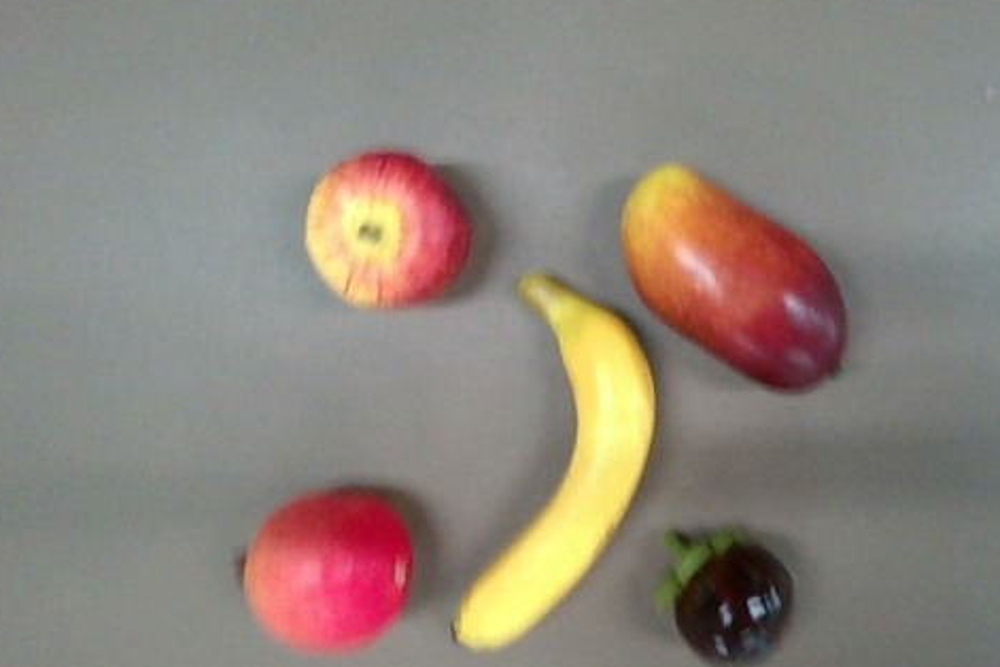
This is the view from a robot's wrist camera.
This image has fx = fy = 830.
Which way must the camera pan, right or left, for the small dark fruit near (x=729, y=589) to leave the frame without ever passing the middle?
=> left
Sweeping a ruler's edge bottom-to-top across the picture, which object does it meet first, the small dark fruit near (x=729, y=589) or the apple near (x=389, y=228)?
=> the small dark fruit
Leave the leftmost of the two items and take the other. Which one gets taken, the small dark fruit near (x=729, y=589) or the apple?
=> the small dark fruit
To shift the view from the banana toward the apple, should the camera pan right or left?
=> left
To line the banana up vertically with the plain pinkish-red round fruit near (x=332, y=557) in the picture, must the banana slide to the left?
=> yes
